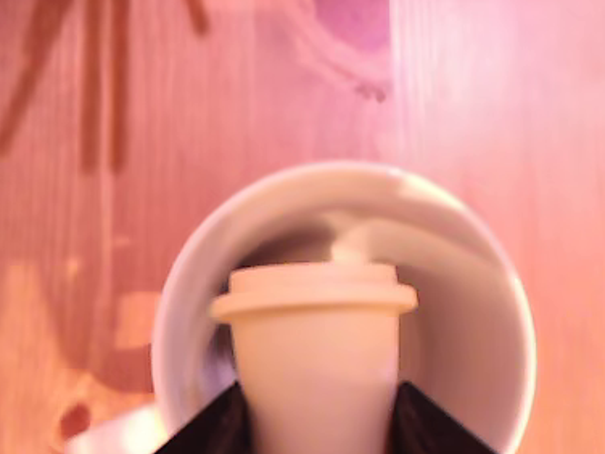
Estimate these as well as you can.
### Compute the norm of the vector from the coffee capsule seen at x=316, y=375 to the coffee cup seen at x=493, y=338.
Looks like 6.9 centimeters.

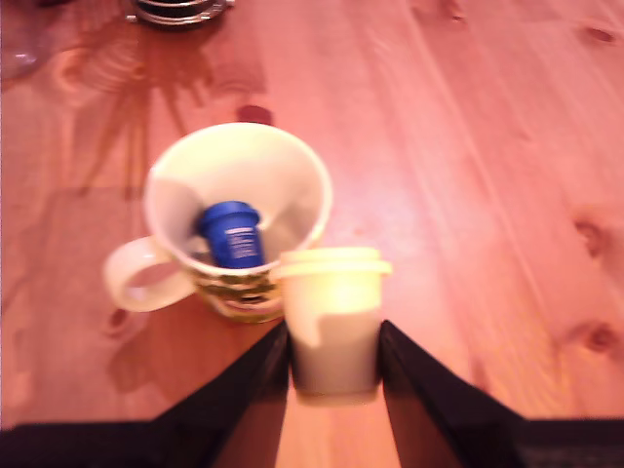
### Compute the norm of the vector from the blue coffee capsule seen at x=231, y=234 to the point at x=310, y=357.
Looks like 13.0 centimeters.

